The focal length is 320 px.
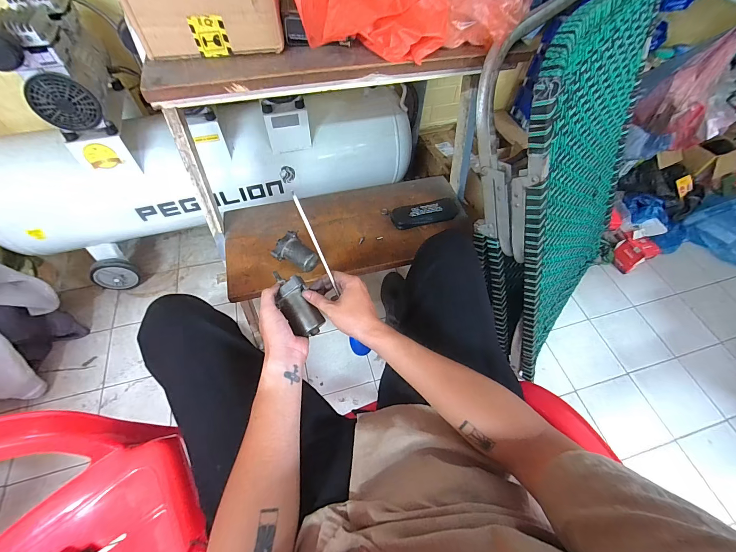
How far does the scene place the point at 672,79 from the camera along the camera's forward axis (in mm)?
1075

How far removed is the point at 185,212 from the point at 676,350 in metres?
1.620

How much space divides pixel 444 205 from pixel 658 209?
1080 mm

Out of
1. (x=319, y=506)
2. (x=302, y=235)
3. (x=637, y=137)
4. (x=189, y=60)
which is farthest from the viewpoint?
(x=637, y=137)

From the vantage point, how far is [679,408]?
94.1 cm

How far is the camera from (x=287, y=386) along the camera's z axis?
426mm

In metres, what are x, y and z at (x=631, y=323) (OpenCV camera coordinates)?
(0.909, 0.163, 1.095)

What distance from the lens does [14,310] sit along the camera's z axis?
2.824ft

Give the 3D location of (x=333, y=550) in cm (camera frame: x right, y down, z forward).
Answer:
(-3.3, 26.2, 30.2)

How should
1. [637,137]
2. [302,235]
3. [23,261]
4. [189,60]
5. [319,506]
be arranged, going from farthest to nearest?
[637,137] > [23,261] > [302,235] > [189,60] > [319,506]

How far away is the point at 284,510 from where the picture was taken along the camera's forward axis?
0.356 meters

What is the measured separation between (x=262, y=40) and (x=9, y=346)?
3.378 ft

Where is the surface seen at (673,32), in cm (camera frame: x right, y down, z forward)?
(122.2, -97.4, 127.0)

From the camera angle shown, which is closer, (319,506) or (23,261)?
(319,506)

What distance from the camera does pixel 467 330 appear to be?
1.692 ft

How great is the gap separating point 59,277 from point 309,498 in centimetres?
128.0

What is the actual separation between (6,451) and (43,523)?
138 millimetres

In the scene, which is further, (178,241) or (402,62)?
(178,241)

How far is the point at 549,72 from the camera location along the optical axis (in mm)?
439

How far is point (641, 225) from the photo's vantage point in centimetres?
128.6

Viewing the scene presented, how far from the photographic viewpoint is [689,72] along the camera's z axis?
102.6 cm

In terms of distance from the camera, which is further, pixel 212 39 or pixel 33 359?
pixel 33 359

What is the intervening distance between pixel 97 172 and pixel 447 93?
120.1 centimetres
